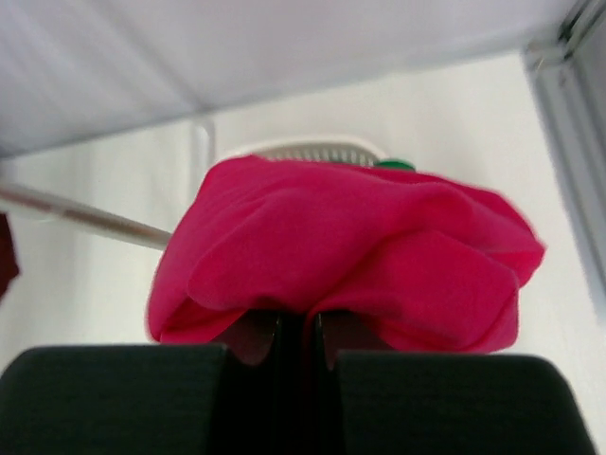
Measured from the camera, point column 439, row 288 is 4.3 inches away.
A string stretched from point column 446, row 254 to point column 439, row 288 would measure 0.5 inches.
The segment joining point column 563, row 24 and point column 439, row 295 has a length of 23.6 inches.
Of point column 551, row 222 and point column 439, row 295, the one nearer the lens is point column 439, row 295.
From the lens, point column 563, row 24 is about 20.2 inches away.
